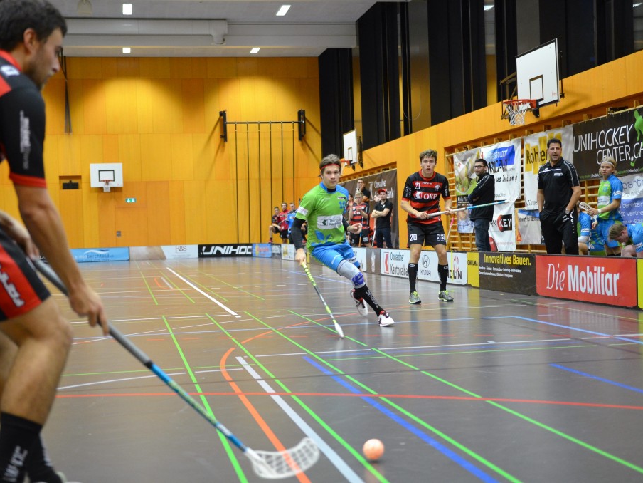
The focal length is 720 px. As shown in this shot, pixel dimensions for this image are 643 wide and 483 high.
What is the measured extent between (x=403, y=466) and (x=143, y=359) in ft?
3.84

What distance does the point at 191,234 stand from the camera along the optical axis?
30.9 metres

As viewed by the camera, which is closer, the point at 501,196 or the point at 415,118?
the point at 501,196

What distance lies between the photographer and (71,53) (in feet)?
95.4

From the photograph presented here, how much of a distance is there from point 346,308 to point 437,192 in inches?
75.2

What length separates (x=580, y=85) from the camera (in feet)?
41.2

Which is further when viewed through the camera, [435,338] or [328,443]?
[435,338]

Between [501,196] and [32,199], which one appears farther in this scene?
[501,196]

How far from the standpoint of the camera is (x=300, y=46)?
27761mm

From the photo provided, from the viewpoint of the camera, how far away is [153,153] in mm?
30411

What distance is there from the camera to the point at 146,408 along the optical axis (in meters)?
4.11

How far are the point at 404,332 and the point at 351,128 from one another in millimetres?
21609

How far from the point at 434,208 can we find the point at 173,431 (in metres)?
6.44

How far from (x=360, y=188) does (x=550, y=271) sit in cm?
961

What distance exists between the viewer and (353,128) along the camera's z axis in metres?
27.6

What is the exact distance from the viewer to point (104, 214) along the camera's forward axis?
30086 millimetres

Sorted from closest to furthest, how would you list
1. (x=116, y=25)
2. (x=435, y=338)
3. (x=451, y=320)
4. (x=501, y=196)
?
(x=435, y=338)
(x=451, y=320)
(x=501, y=196)
(x=116, y=25)

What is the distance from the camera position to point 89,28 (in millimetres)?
25389

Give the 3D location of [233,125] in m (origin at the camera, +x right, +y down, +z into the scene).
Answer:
(-3.78, -4.97, 30.76)

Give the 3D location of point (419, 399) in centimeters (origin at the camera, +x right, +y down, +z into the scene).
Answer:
(57, 92, 416)

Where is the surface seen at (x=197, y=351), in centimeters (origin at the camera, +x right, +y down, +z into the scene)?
(-106, 94, 612)

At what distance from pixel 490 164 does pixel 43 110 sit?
578 inches

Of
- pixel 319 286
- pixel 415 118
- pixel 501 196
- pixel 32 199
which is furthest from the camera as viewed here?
pixel 415 118
